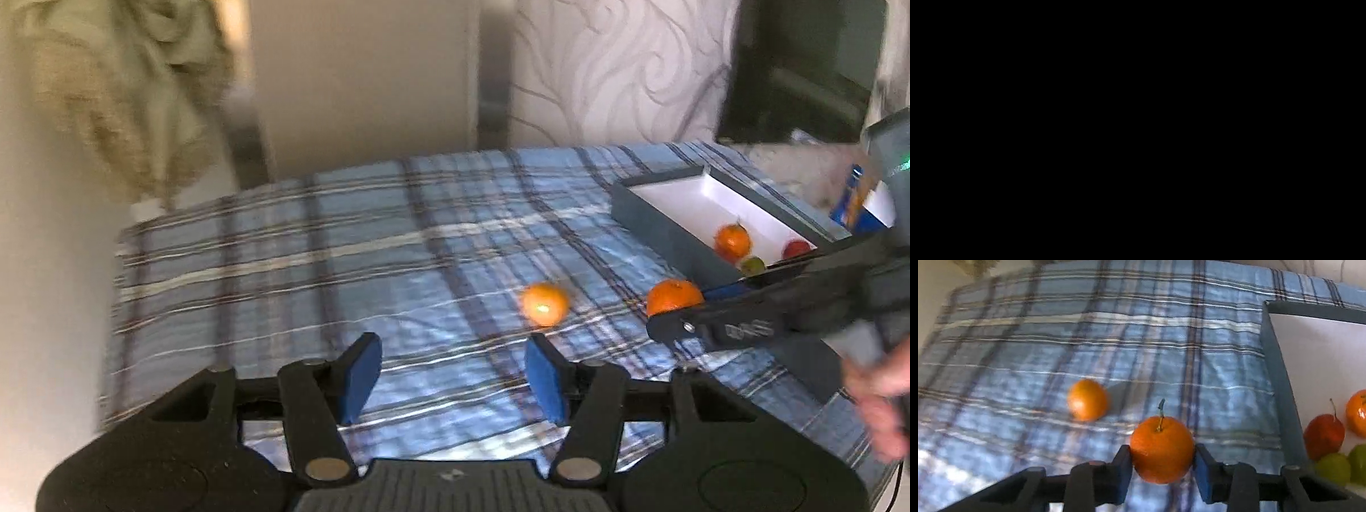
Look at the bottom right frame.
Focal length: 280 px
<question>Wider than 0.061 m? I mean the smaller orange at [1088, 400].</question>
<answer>No.</answer>
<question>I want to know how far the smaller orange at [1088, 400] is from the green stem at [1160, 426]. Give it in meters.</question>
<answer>About 0.090 m.</answer>
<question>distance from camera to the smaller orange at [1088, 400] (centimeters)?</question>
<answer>About 20.7 cm.</answer>
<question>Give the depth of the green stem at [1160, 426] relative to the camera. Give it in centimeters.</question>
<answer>About 13.6 cm.</answer>
